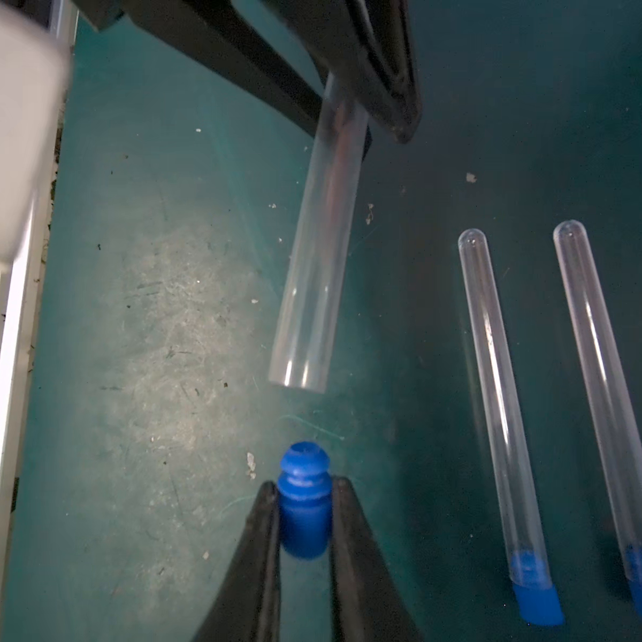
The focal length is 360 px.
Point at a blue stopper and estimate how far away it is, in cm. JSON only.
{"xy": [305, 482], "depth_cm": 8.6}
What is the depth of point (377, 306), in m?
0.19
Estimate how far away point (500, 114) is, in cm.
21.7
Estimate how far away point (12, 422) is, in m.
0.20
